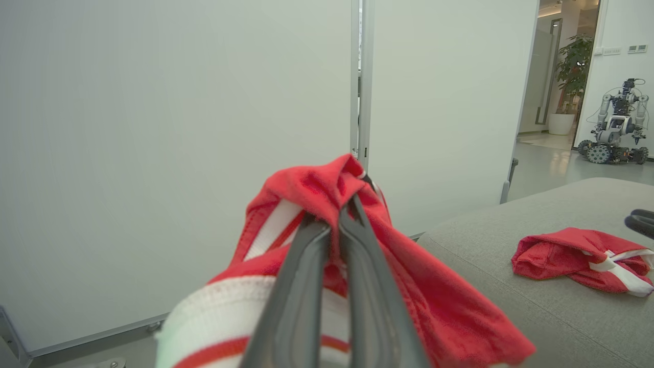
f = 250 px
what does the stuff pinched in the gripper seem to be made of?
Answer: it seems to be made of soft fabric.
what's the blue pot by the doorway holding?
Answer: the pot is actually white, and it's holding a leafy green plant.
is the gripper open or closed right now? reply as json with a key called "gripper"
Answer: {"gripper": "closed"}
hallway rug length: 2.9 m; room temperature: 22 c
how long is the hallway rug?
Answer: 2.9 m
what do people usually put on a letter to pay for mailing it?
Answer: a postage stamp
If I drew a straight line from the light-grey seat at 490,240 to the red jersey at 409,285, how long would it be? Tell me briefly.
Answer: They're about 22.9 inches apart.
